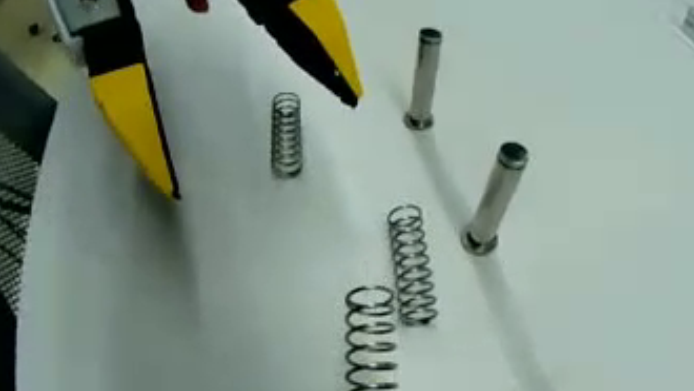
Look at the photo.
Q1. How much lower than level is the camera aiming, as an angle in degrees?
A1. 52

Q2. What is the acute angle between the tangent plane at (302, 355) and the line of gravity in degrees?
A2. 90

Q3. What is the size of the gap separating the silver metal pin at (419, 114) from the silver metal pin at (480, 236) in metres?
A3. 0.069

